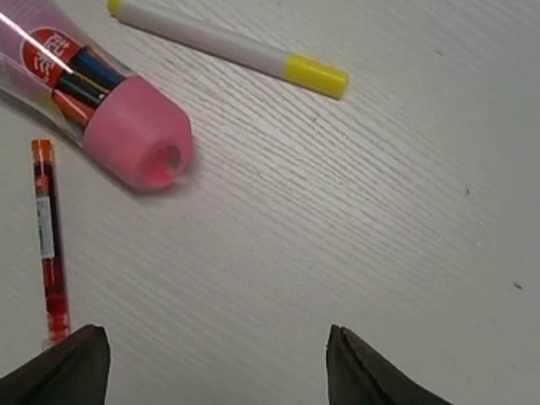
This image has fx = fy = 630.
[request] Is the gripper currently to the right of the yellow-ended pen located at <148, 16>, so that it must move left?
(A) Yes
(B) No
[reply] (A) Yes
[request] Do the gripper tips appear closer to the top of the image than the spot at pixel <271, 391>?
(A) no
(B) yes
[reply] (B) yes
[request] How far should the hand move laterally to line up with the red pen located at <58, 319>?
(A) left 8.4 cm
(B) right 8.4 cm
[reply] (A) left 8.4 cm
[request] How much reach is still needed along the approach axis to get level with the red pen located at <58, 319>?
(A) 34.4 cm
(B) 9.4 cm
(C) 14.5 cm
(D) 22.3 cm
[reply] (B) 9.4 cm
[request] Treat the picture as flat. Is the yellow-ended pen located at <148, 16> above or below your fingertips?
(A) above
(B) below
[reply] (A) above
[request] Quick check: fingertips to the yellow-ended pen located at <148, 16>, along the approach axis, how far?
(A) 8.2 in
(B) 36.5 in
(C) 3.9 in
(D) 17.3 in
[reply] (A) 8.2 in
